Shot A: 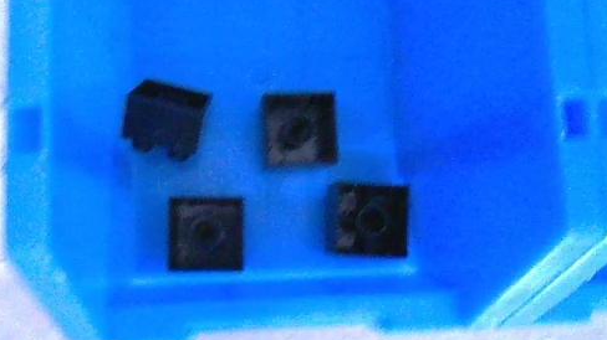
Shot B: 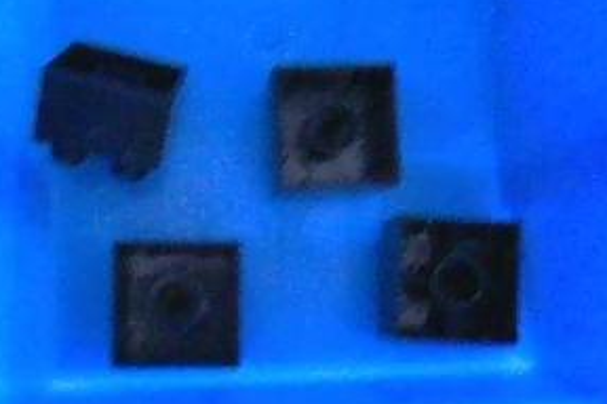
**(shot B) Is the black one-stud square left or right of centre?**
left

